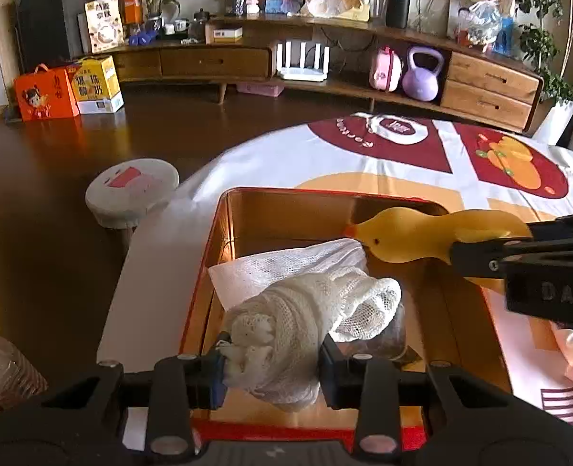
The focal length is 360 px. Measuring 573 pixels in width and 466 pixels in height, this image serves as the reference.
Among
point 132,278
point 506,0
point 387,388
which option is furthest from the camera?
point 506,0

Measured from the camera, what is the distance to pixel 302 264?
0.251 m

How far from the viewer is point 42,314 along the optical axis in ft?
2.728

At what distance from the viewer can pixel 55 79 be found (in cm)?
157.3

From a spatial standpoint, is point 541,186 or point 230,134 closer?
point 541,186

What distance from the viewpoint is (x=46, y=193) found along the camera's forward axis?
4.042 ft

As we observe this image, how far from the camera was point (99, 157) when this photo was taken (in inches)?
55.41

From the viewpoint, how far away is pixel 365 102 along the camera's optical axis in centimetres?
181.3

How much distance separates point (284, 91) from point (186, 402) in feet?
6.562

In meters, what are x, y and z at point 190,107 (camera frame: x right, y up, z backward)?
(-0.497, 0.666, -1.752)

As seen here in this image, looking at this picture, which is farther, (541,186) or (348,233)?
(541,186)

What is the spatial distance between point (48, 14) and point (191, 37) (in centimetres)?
92.1

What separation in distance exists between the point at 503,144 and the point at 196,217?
1.730ft

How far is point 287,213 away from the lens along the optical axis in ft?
0.948

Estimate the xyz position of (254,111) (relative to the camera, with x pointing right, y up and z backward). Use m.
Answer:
(-0.158, 0.603, -1.706)

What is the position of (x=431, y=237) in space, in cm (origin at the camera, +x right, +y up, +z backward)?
(7.5, -0.1, -17.4)

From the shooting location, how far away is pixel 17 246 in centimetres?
101.4

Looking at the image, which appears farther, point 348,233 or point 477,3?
point 477,3

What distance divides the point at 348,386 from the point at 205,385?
0.136 ft

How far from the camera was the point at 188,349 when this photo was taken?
0.174 meters

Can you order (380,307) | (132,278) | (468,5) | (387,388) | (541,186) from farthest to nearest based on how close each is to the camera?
1. (468,5)
2. (541,186)
3. (132,278)
4. (380,307)
5. (387,388)

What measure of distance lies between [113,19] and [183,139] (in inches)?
36.87

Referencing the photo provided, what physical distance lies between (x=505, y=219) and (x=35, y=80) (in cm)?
231.1
